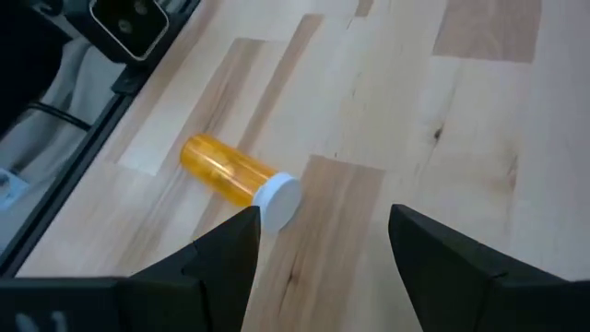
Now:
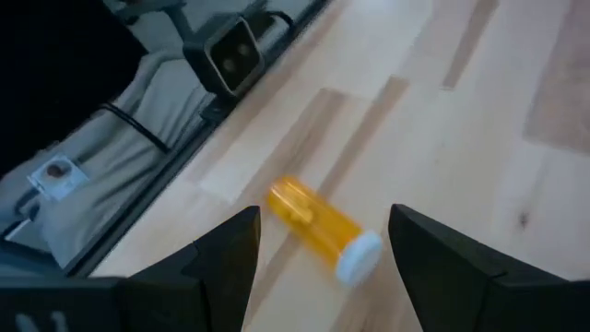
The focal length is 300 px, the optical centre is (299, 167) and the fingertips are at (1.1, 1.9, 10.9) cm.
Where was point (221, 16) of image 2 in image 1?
out of view
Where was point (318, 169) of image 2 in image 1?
[238, 122]
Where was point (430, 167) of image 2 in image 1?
[347, 100]
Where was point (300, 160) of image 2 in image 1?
[219, 116]
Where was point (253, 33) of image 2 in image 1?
out of view
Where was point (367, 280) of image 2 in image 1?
[290, 225]
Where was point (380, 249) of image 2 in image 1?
[296, 192]
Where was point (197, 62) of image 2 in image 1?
[87, 28]
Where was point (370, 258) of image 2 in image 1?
[282, 201]
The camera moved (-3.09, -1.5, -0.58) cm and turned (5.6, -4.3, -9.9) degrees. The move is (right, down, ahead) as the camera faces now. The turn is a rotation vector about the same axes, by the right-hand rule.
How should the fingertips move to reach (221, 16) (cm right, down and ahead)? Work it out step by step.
Same point in image 1: out of view, so can't triangulate
Estimated depth ≈ 21.6 cm
Right of the camera ≈ -5.7 cm
Down from the camera ≈ -11.0 cm
Offset = (right, down, depth) - fingertips = (-5.7, -11.0, 21.6) - (1.1, 1.9, 10.9) = (-6.8, -12.9, 10.7) cm
Between the fingers? no
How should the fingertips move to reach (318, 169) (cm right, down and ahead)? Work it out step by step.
Same point in image 1: (238, 122)
Lens distortion: small
Without the rotation = (238, 122) rotated by (-5.6, 4.3, 9.9) degrees = (268, 144)
Parallax in x = 268 - 318 = -50 px
Pixels from centre = 268 - 299 = -31 px
Depth = (focal length * move right - pixels from centre * move ahead) / parallax = (300 * (-3.09) - (-31) * (-0.58)) / (-50) = (-927 - 17.98) / (-50) = -944.98 / (-50) = 18.9 cm
Right of the camera = (x - centre x) * depth / focal length = (318 - 299) * 18.9 / 300 = 1.2 cm
Down from the camera = (y - centre y) * depth / focal length = (169 - 167) * 18.9 / 300 = 0.1 cm
Offset = (right, down, depth) - fingertips = (1.2, 0.1, 18.9) - (1.1, 1.9, 10.9) = (0.1, -1.8, 8.0) cm
Between the fingers? no
